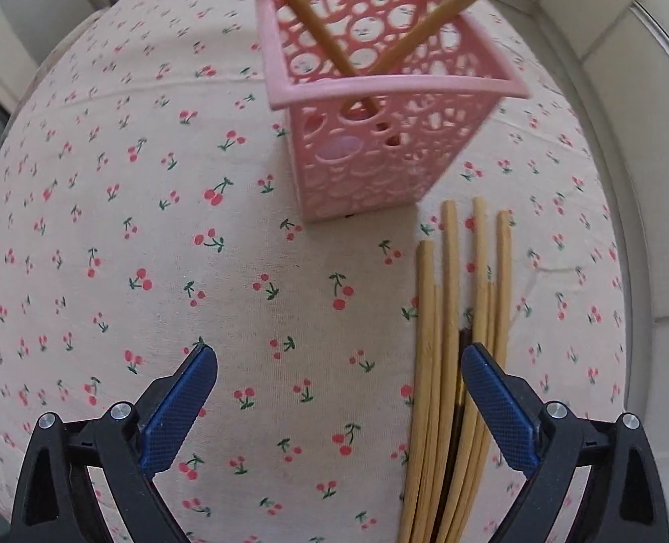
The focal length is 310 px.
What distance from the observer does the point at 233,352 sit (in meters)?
0.142

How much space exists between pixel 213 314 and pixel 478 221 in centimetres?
15.6

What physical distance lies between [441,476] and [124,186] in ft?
0.831

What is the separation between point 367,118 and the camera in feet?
0.262

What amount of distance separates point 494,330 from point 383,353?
0.219 feet

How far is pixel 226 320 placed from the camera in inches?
5.69

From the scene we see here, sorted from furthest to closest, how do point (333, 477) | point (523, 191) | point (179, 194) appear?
1. point (523, 191)
2. point (179, 194)
3. point (333, 477)

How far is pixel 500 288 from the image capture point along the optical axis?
15.8cm

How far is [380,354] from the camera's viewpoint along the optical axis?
14.8 centimetres

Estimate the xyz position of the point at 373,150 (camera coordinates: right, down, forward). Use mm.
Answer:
(13, -41, 98)

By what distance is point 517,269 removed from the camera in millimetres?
163

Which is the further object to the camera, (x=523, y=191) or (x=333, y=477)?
(x=523, y=191)

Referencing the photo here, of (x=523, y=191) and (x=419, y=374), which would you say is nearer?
(x=419, y=374)

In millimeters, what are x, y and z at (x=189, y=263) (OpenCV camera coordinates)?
(-77, -4, 148)

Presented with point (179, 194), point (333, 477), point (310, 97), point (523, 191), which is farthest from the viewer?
point (523, 191)

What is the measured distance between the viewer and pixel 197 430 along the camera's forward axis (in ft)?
0.432

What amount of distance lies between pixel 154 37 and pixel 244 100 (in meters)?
0.141

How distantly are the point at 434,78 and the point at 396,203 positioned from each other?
9.2cm

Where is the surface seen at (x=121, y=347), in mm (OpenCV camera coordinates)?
(-118, 43, 135)

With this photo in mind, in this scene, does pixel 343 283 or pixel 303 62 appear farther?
pixel 303 62

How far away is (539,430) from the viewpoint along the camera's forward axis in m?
0.059

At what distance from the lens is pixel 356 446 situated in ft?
0.451

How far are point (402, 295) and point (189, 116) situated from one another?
17.3cm
